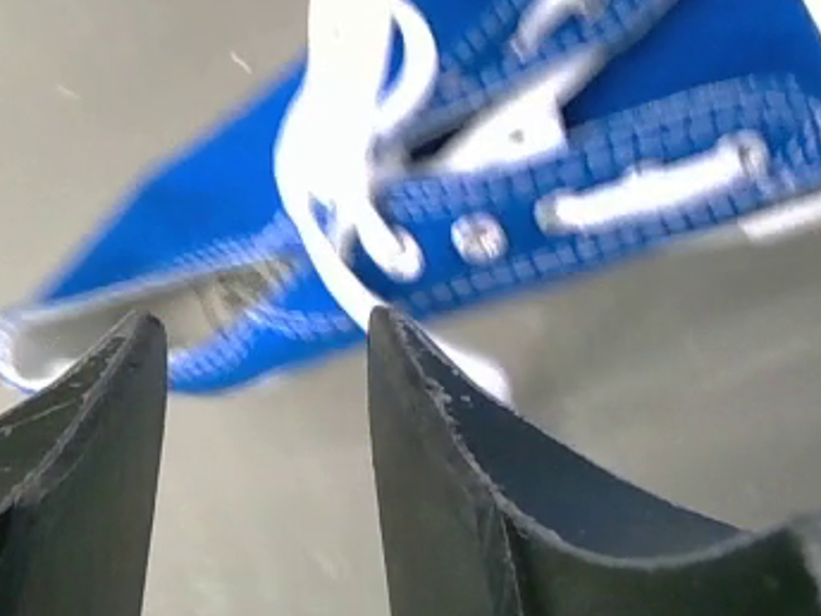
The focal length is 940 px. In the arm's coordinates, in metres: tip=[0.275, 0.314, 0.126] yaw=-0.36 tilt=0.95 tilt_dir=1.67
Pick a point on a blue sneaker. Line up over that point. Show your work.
Blue sneaker: at (714, 29)
Spot straight below the gripper: (385, 294)
Error right in the picture ≈ 0.058 m
Error up in the picture ≈ 0.052 m
Picture right, in the arm's axes = (cos(yaw), sin(yaw)) = (cos(-0.36), sin(-0.36)) = (0.936, -0.352)
Picture up, in the arm's axes = (-sin(yaw), cos(yaw)) = (0.352, 0.936)
Move = error right × picture right + error up × picture up = 0.058 × (0.936, -0.352) + 0.052 × (0.352, 0.936) = (0.073, 0.028) m
Target = tip + move = (0.275, 0.314) + (0.073, 0.028) = (0.348, 0.342) m
Length of the move = √(0.073² + 0.028²) = 0.078 m
Already lined up (within 0.02 m)? 0.078 ≥ 0.02, so no
